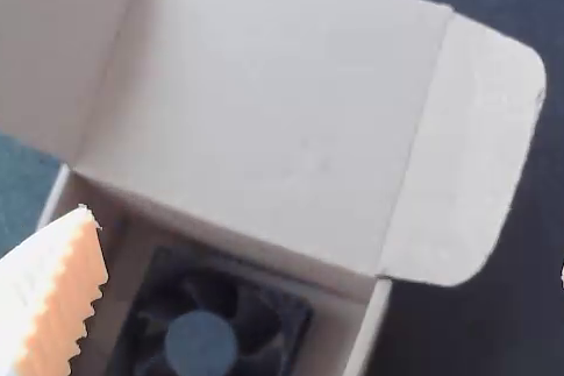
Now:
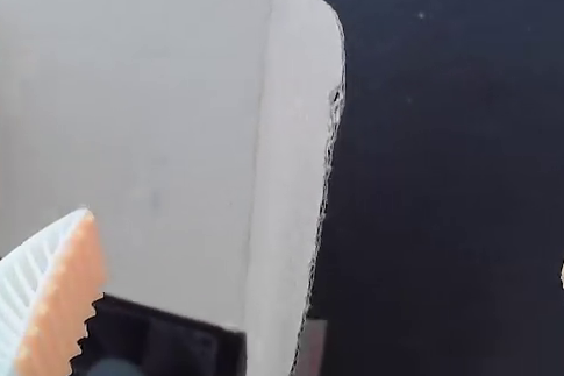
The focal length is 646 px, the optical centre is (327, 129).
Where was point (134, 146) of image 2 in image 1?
[314, 126]
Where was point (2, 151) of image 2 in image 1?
[174, 109]
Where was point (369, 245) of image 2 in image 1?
hidden
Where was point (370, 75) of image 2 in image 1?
hidden
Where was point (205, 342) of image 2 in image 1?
[294, 305]
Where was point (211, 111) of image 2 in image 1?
[384, 112]
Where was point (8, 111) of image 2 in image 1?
[189, 77]
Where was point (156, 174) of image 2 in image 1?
[329, 149]
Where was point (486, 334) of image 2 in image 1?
[510, 331]
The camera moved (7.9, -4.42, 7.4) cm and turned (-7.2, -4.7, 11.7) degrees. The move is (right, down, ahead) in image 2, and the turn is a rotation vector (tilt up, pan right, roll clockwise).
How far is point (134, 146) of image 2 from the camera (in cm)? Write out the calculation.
Same point in image 1: (314, 126)
Lens distortion: too large to triangulate
Depth by eye ≈ 21.0 cm
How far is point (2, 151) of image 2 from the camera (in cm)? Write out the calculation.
Same point in image 1: (174, 109)
Lens distortion: too large to triangulate
Depth by eye ≈ 23.0 cm
